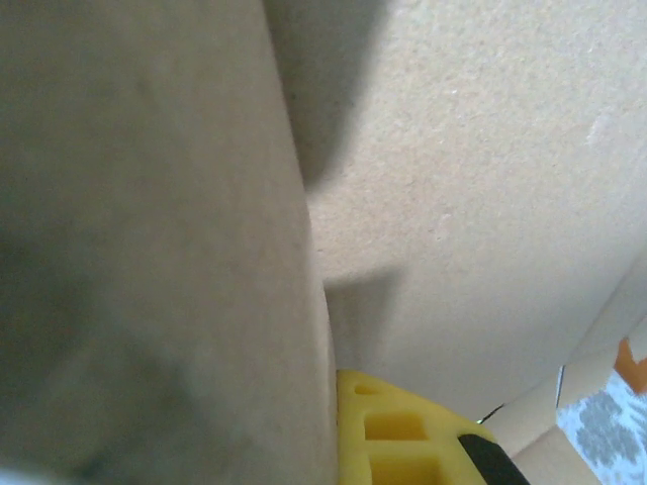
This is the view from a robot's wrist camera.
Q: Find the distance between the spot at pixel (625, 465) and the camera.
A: 597 millimetres
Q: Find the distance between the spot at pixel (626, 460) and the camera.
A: 593 millimetres
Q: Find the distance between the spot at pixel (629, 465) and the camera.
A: 588 millimetres
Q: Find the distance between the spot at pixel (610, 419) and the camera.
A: 611 millimetres
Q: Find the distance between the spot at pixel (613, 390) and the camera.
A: 596 millimetres
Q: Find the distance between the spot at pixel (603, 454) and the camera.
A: 637 millimetres
